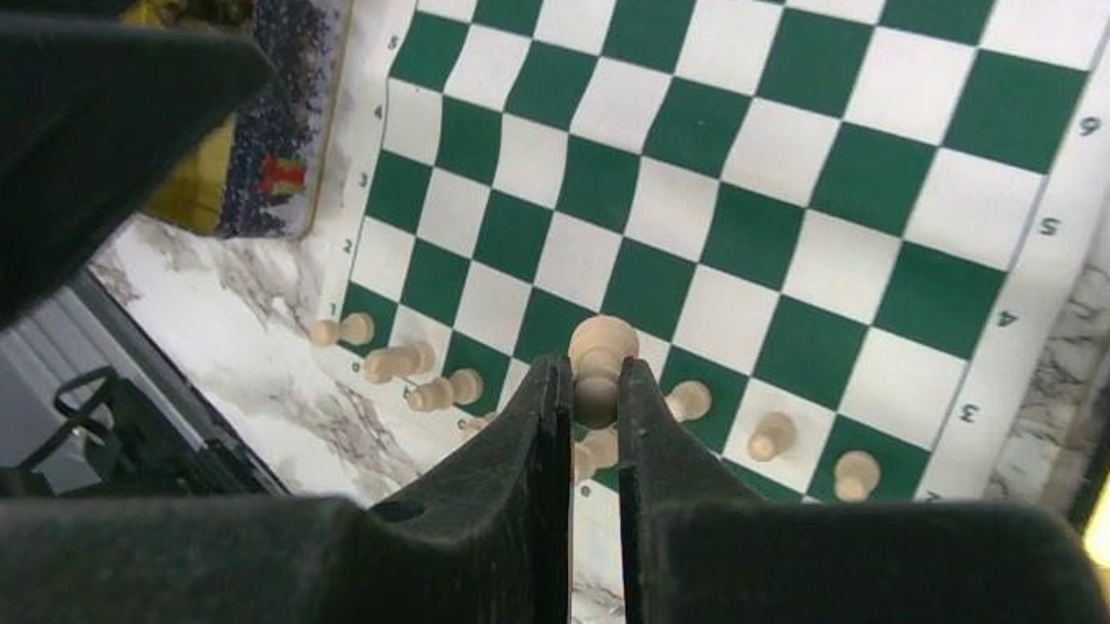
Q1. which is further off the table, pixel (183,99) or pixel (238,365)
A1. Pixel (183,99).

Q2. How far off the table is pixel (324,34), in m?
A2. 0.015 m.

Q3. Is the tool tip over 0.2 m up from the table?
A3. No.

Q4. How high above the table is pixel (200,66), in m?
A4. 0.183 m.

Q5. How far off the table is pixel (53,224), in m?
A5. 0.201 m.

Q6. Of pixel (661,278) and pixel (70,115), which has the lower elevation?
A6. Pixel (661,278).

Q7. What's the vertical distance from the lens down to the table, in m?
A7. 0.288 m.

